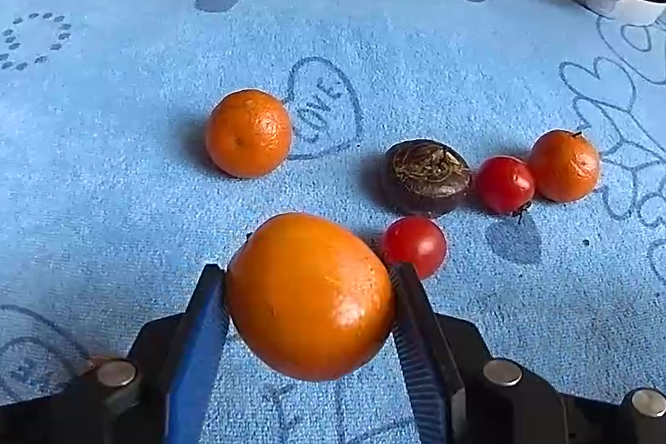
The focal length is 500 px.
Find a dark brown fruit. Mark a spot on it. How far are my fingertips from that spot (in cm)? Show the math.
Where the fingertips would meet: at (308, 279), depth ≈ 13.1 cm
Dark brown fruit: at (425, 174), depth ≈ 21.9 cm
Forward = object depth − fingertip depth = 21.9 − 13.1 = 8.8 cm
Right of the fingertips ≈ 5.2 cm
Down from the fingertips ≈ -2.3 cm
Distance = √(forward² + right² + down²) = √(8.8² + 5.2² + (-2.3)²) = 10.5 cm
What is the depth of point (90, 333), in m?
0.168
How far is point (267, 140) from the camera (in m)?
0.220
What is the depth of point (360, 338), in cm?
10.2
